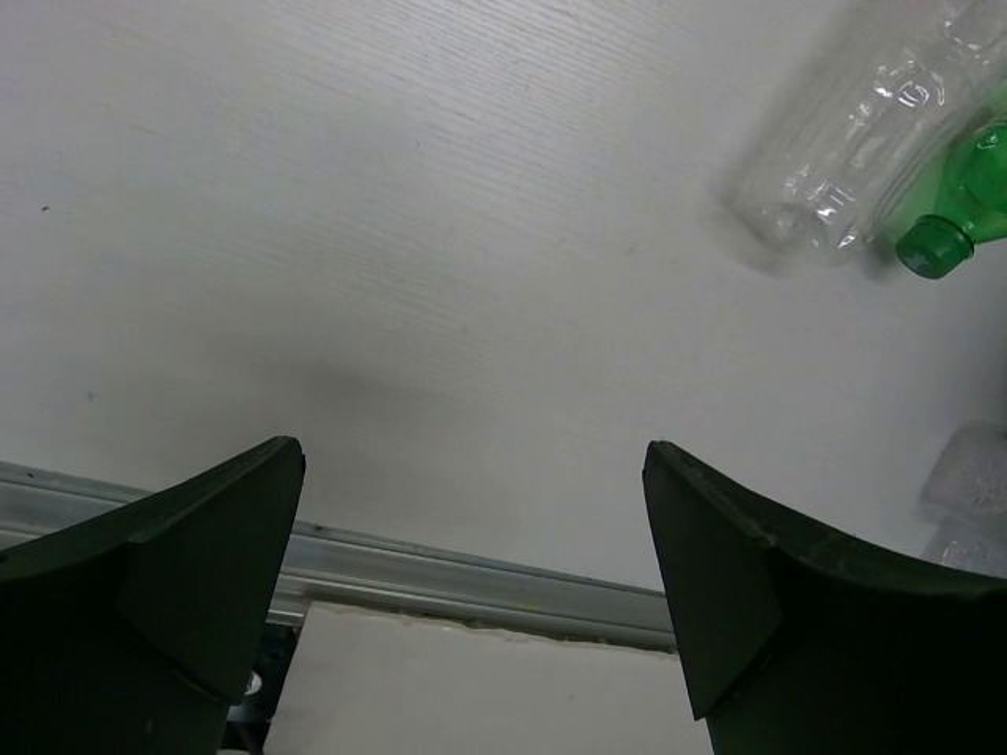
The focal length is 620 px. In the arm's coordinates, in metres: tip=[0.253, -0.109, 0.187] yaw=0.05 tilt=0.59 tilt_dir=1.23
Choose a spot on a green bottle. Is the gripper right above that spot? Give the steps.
Green bottle: at (955, 197)
Where the gripper would land: (400, 302)
Error right in the picture: about 0.290 m
Error up in the picture: about 0.048 m
Picture right, in the arm's axes = (cos(yaw), sin(yaw)) = (cos(0.05), sin(0.05)) = (0.999, 0.050)
Picture up, in the arm's axes = (-sin(yaw), cos(yaw)) = (-0.050, 0.999)
Move = error right * picture right + error up * picture up = 0.290 * (0.999, 0.050) + 0.048 * (-0.050, 0.999) = (0.287, 0.062) m
Target = tip + move = (0.253, -0.109) + (0.287, 0.062) = (0.540, -0.047) m
Distance to move = sqrt(0.287^2 + 0.062^2) = 0.294 m
Lined up (within 0.02 m)? 0.294 >= 0.02, so no
